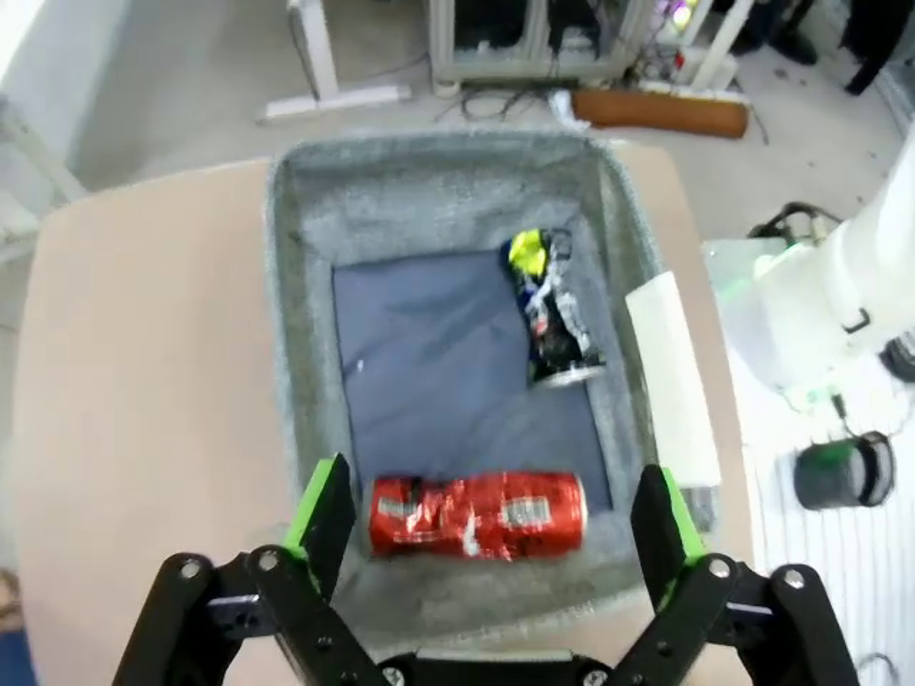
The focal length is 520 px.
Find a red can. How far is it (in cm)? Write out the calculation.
Pixel: (509, 515)
Endpoints: (371, 515), (586, 515)
Size in the image = 586 - 371 = 215 px
True size ≈ 12.3 cm
Depth = focal length × true size / size in the image = 520 × 12.3 / 215 = 29.7 cm
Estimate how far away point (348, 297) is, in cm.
35.9
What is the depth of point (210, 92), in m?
1.472
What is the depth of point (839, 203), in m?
1.424
